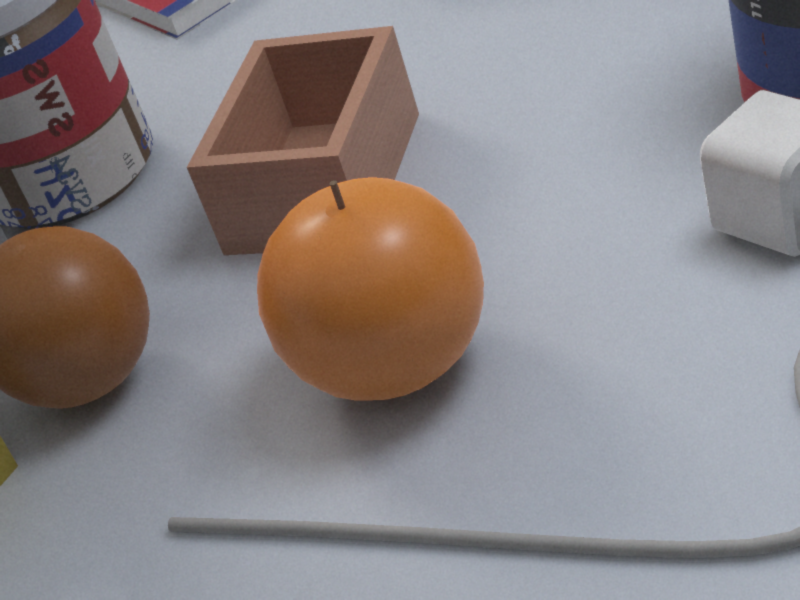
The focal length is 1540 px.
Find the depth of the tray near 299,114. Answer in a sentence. Looking through the camera, the tray near 299,114 is about 67.8 cm away.
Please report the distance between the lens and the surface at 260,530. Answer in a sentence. The surface at 260,530 has a depth from the camera of 49.9 cm.
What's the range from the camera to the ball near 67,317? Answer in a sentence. In camera coordinates, the ball near 67,317 has a depth of 53.5 cm.
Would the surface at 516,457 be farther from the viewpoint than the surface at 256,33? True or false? false
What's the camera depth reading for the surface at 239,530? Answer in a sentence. Looking through the camera, the surface at 239,530 is about 50.2 cm away.
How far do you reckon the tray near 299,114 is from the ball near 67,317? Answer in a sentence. Going straight from the tray near 299,114 to the ball near 67,317 covers 18.3 cm.
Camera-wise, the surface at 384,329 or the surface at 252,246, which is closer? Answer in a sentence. Between the surface at 384,329 and the surface at 252,246, the one that comes first in depth is the surface at 384,329.
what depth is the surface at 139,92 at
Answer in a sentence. The distance between the lens and the surface at 139,92 is 75.1 cm.
